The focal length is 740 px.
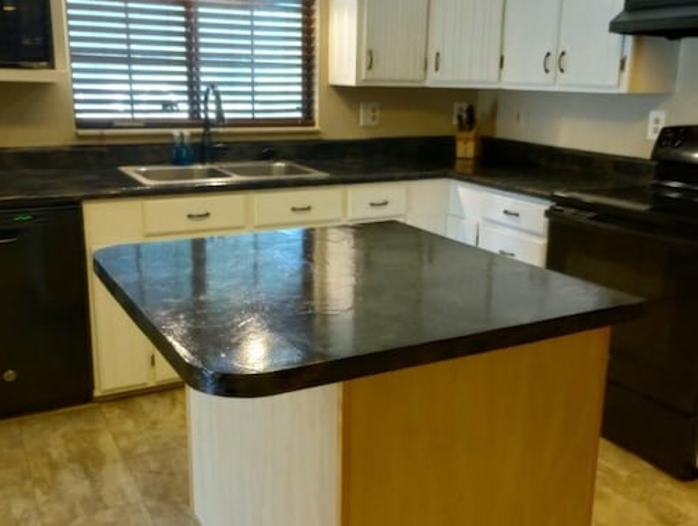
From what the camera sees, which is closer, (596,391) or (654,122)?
(596,391)

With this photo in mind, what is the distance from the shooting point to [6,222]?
2751 millimetres

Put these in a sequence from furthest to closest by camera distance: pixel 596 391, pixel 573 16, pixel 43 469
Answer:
pixel 573 16 → pixel 43 469 → pixel 596 391

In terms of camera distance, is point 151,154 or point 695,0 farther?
point 151,154

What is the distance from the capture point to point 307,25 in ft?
12.7

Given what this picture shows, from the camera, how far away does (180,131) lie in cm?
360

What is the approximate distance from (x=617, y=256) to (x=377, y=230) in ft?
3.47

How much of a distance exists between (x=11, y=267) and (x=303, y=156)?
164 centimetres

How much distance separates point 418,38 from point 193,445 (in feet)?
8.17

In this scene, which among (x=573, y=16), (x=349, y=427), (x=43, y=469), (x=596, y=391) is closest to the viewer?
(x=349, y=427)

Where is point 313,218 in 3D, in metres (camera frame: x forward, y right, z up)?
(3.37, -0.16, 0.20)

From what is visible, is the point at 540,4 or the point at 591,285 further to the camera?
the point at 540,4

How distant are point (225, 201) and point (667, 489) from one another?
203 centimetres

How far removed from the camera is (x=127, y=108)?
138 inches

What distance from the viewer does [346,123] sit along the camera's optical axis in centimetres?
405

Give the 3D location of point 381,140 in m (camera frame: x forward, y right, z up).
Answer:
(4.13, 0.18, 0.69)

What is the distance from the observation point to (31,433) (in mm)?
2863

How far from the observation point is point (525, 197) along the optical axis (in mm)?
3206

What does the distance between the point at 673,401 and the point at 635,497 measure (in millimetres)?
360

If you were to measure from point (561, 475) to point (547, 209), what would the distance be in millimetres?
1611

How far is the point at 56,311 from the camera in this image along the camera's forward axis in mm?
2917

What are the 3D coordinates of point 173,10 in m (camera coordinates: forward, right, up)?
(3.51, -0.83, 1.19)

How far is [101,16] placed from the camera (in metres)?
3.37
